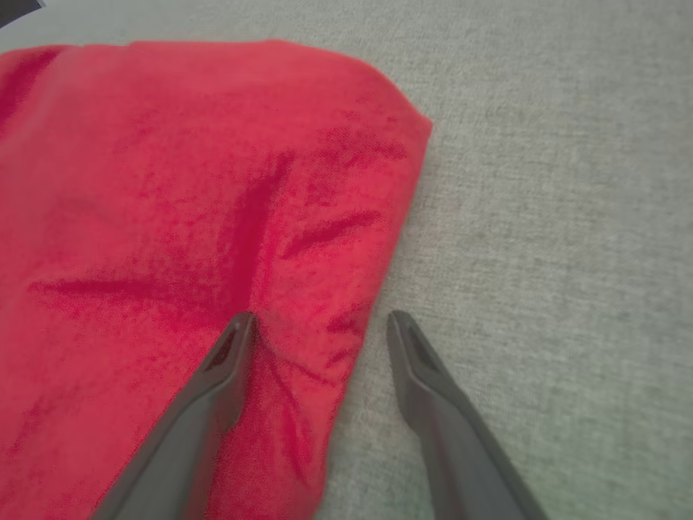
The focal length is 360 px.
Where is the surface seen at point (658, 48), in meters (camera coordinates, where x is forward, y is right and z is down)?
(0.129, 0.105, -0.071)

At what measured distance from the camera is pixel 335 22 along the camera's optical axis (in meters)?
0.17

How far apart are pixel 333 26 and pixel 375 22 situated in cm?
1.9

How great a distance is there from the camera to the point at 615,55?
0.428ft

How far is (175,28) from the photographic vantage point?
202mm

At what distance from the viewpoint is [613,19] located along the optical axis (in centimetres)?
14.1

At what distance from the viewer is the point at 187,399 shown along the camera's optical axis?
0.229 ft

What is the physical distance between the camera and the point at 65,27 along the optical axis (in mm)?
259

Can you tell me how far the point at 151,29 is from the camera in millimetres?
210

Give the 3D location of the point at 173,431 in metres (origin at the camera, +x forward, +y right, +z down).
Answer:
(0.064, -0.034, 0.033)

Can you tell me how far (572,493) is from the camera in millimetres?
68

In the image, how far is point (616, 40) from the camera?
13.5 cm

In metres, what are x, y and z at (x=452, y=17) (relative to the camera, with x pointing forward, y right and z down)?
(0.157, 0.043, -0.100)
